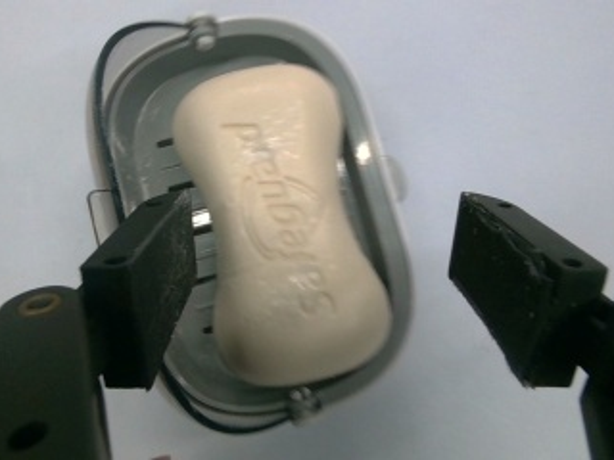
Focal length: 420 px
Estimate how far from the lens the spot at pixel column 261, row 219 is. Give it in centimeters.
12.5
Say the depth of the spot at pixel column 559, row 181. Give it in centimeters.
18.8
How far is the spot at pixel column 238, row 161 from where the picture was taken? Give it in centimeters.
12.6
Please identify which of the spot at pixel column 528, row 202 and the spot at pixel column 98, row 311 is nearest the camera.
spot at pixel column 98, row 311
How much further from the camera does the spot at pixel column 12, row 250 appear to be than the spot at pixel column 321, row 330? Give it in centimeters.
5.0
